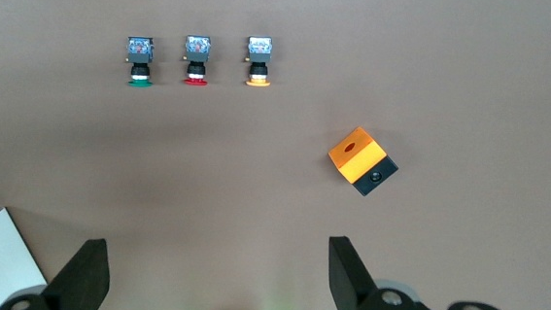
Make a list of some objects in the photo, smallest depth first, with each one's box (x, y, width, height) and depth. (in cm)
- orange and black block: [328, 127, 70, 68]; 57.7 cm
- orange and black block: [246, 36, 26, 51]; 58.2 cm

